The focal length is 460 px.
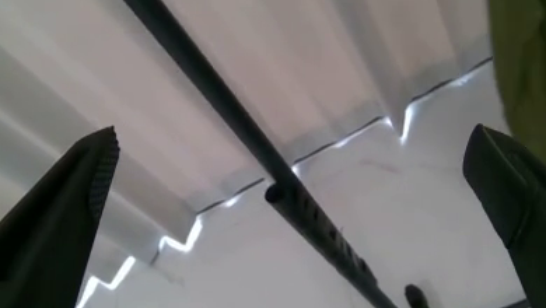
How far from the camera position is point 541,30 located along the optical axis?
0.568m

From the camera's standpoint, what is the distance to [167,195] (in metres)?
1.503

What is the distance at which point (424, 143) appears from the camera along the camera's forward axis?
1332 millimetres

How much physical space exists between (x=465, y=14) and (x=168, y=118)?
0.865 metres

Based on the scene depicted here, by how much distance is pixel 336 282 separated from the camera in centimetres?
120.7

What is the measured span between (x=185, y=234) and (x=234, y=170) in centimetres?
29.1

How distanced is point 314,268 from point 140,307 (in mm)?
625

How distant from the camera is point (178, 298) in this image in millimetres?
1430

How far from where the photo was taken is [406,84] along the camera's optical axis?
1.384 m

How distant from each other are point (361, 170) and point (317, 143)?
0.594 ft

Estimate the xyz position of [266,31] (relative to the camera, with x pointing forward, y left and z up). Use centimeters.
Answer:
(118.0, 1.7, 31.7)

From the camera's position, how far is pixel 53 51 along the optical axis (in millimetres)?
1075

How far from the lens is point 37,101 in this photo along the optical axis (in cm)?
115.1

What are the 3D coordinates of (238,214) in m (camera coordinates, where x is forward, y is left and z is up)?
(1.519, 0.115, -0.204)

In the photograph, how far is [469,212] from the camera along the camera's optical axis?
45.12 inches

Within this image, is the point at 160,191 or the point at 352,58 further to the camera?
the point at 160,191

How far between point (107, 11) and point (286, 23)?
439 mm

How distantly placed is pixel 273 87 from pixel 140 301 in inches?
32.94

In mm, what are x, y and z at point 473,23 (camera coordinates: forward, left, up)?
(1276, -555, 362)
